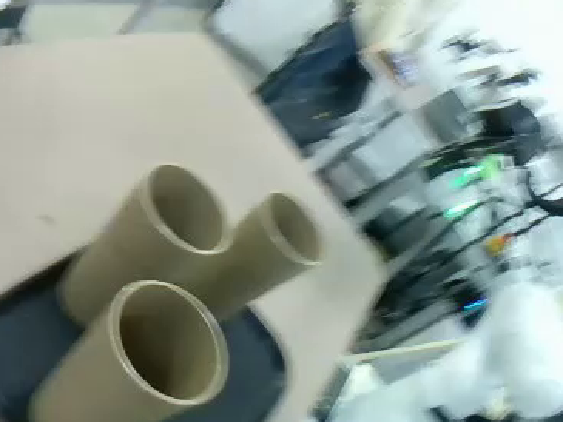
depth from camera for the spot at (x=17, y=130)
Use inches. 22.0 inches
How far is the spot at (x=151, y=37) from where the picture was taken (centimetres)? 88.3 centimetres
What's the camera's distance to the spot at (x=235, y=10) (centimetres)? 348.1 centimetres
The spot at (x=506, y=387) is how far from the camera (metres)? 0.730 metres
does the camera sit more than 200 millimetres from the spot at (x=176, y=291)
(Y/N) Y
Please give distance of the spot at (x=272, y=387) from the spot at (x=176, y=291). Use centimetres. 30.9 centimetres
